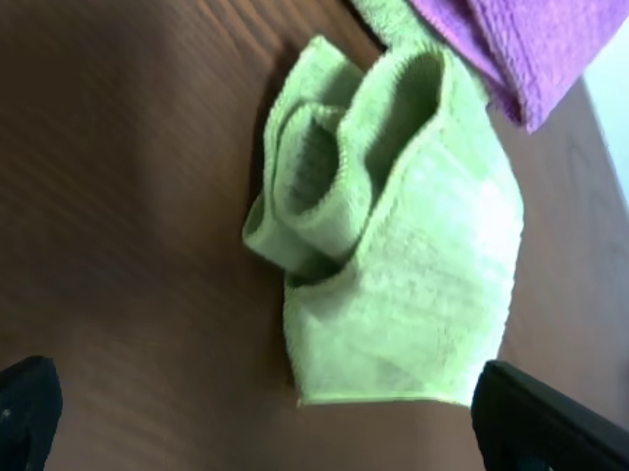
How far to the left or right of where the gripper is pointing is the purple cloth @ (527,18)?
right 11.5 cm
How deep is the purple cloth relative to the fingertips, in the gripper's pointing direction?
approximately 14.1 cm
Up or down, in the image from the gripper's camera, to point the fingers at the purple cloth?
up
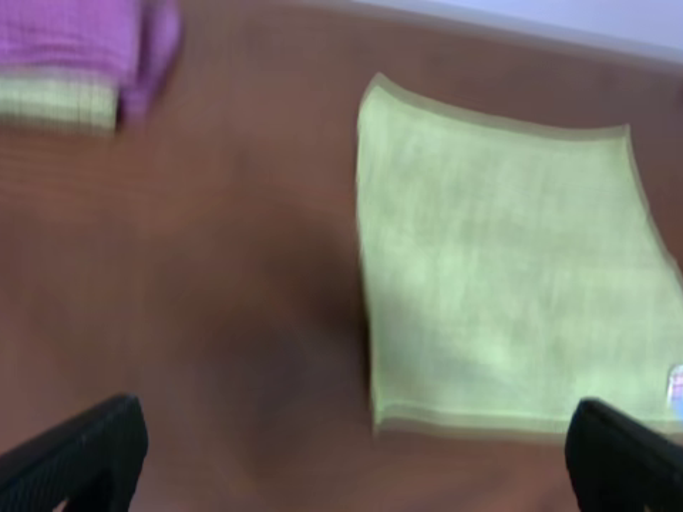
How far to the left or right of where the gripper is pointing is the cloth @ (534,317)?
right 14.3 cm
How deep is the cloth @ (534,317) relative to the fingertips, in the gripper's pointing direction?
approximately 23.2 cm
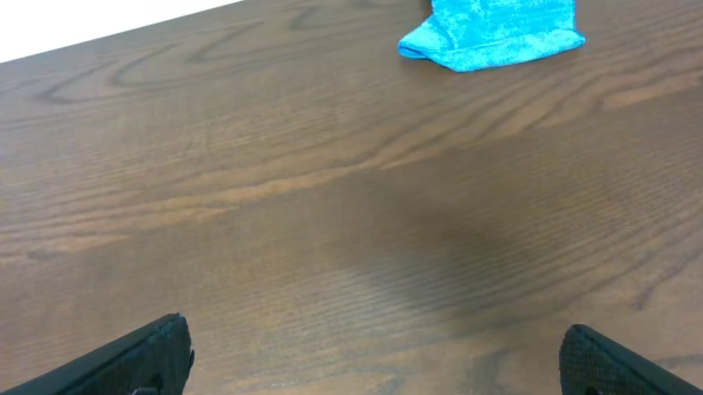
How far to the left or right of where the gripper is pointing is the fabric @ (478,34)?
right 11.0 cm
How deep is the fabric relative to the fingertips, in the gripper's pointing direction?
approximately 38.4 cm
